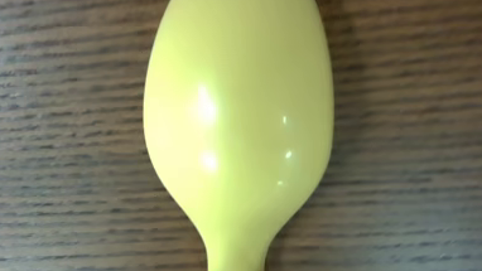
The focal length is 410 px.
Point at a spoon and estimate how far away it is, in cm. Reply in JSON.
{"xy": [240, 88], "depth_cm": 7.0}
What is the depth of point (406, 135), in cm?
8.2
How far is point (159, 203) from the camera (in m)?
0.088
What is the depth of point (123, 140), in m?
0.084
